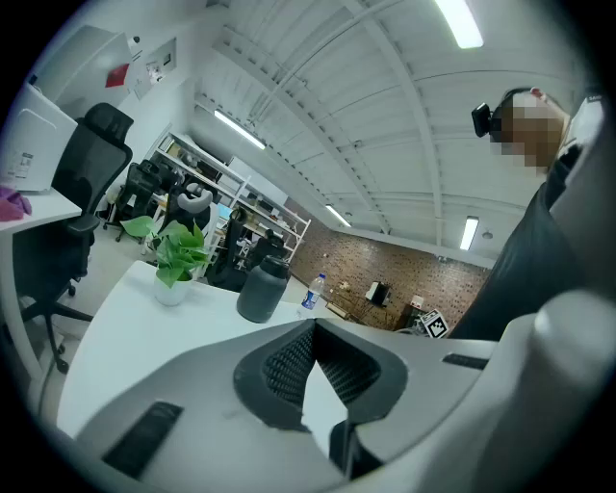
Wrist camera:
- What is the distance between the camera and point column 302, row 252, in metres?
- Point column 302, row 252 sits about 5.623 m away.
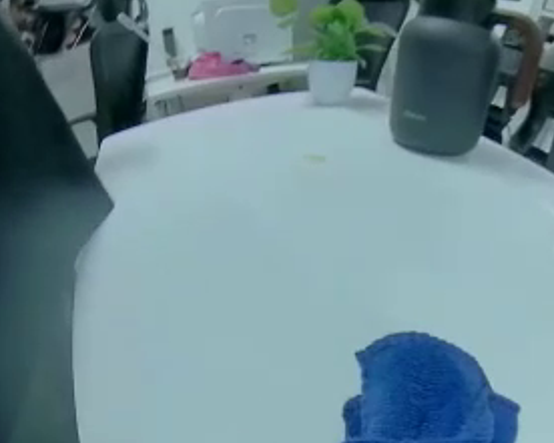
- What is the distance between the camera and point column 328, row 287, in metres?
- Point column 328, row 287 sits about 0.216 m away.
